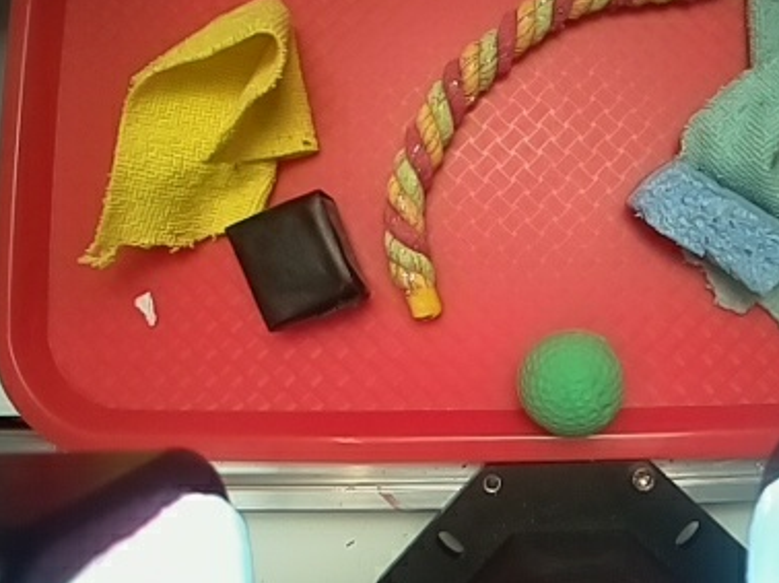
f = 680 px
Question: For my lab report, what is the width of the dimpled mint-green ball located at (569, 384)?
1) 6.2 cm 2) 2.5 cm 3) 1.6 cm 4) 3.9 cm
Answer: 4) 3.9 cm

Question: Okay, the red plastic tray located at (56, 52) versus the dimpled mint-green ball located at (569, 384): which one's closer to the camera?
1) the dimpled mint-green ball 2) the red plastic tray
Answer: 1) the dimpled mint-green ball

